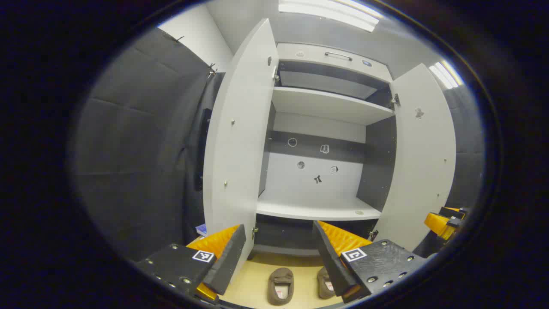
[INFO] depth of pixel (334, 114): 55.6 cm
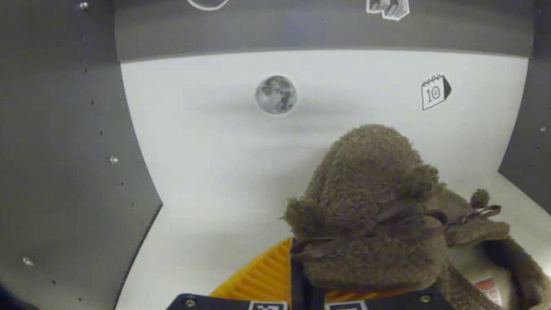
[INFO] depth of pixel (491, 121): 25.5 cm
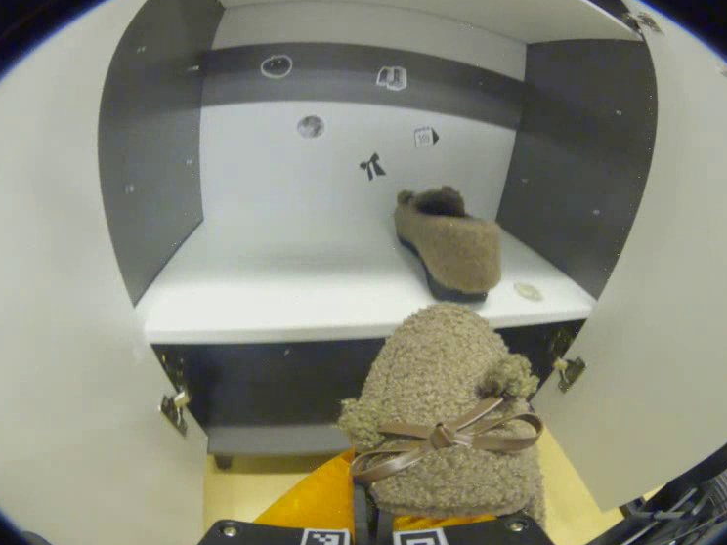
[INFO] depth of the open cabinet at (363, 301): 26.9 cm
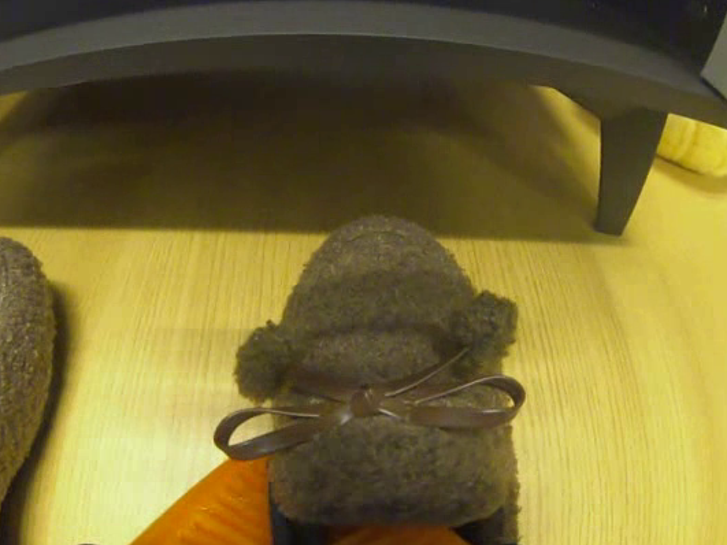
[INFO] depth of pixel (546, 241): 23.6 cm
